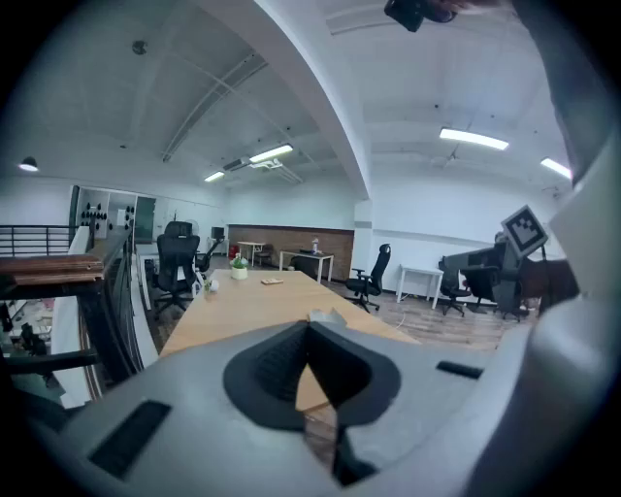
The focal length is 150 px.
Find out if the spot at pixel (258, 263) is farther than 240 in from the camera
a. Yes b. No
b. No
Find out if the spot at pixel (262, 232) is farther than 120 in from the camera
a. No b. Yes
b. Yes
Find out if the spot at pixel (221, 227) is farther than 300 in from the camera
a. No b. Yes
a. No
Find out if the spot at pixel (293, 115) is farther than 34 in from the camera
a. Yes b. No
a. Yes
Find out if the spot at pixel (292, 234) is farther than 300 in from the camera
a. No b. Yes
a. No
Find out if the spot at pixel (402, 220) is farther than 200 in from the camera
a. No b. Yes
a. No
